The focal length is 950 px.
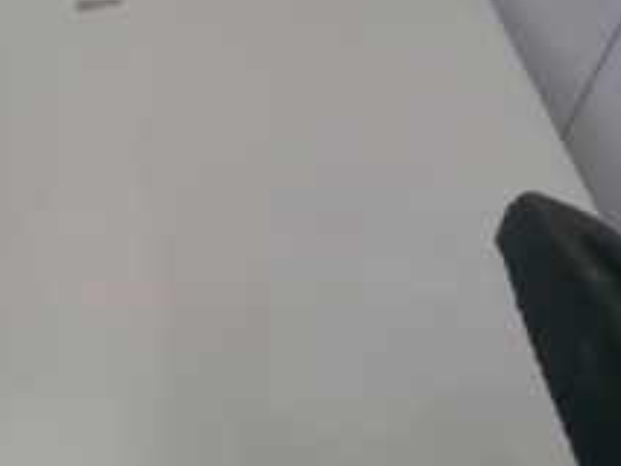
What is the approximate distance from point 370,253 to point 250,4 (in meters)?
0.201

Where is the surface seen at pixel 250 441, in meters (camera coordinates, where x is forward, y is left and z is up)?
(0.351, 0.023, -0.076)

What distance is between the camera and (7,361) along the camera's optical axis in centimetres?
34.9

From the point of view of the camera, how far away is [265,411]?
1.190ft

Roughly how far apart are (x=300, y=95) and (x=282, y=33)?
0.185 feet

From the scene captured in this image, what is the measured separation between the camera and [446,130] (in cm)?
51.5

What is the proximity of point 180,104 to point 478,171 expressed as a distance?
14.9cm

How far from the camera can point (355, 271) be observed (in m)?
0.427

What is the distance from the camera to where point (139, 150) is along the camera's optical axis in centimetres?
45.3

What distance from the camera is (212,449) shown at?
13.58 inches

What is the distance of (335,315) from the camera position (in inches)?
15.96

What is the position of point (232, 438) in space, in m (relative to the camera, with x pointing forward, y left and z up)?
(0.350, 0.029, -0.075)

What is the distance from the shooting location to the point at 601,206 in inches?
20.69

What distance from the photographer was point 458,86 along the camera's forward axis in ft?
1.791

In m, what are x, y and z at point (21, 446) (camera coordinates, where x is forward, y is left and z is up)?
(0.325, 0.102, -0.076)

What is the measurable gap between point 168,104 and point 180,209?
3.03 inches

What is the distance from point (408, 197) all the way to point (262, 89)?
0.099 metres

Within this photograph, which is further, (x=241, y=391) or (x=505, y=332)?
(x=505, y=332)

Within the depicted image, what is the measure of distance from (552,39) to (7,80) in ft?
0.977

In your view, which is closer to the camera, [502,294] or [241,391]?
[241,391]
